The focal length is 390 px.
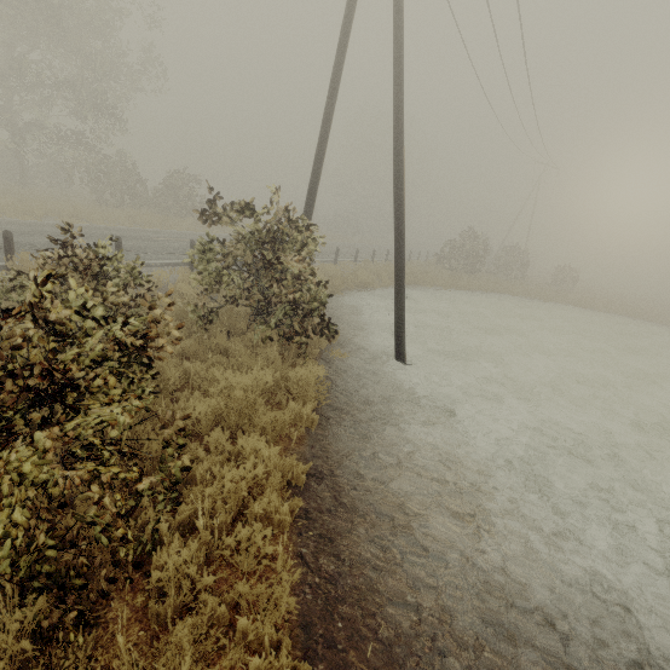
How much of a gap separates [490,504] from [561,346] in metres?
13.0

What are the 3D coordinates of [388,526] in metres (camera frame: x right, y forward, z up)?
(0.61, 4.30, -2.17)

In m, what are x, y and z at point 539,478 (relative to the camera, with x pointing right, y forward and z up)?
(3.23, 5.99, -2.26)

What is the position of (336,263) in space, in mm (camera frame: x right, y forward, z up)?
(133, 22287, 4076)

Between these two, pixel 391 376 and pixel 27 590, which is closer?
pixel 27 590

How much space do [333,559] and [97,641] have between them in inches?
77.3

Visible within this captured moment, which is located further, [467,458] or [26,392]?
[467,458]

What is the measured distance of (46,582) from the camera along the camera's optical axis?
236 cm

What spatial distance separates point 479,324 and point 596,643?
13.8 meters

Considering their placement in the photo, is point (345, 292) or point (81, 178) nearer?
point (345, 292)

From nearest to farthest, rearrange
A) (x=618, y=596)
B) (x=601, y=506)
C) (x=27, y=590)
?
(x=27, y=590), (x=618, y=596), (x=601, y=506)

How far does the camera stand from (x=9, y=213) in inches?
656

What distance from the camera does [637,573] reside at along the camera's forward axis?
4.46 m

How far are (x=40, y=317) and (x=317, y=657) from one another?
317cm

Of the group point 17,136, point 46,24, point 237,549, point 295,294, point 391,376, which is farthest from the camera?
point 17,136

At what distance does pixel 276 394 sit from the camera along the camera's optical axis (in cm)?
666

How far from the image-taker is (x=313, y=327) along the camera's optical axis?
7786 millimetres

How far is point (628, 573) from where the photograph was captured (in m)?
4.42

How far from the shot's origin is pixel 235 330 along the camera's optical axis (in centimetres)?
856

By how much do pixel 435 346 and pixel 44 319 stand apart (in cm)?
1051

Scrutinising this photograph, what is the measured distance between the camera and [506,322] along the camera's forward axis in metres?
18.2

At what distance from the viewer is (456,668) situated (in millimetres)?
2994

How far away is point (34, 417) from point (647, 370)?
18.6m
